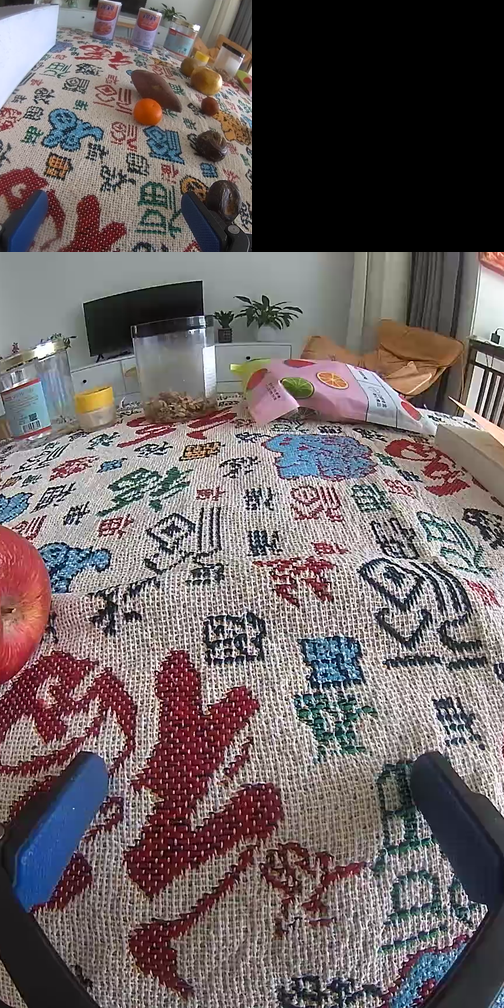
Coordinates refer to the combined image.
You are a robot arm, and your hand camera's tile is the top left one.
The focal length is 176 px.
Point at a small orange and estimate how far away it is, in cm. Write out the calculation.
Pixel: (148, 112)
Edge pixels: (133, 111), (162, 113)
Apparent span = √((162 - 133)² + (113 - 111)²) = 29 px
True span ≈ 3.2 cm
Depth = focal length · true span / apparent span = 176 · 3.2 / 29 = 19.4 cm
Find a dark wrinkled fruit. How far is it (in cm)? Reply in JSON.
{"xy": [224, 204], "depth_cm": 11.2}
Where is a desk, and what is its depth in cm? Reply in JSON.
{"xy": [87, 114], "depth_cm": 18.6}
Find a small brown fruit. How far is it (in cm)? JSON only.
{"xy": [209, 105], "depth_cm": 23.8}
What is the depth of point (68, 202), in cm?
11.7
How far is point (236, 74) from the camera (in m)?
0.466
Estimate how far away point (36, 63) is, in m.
0.252
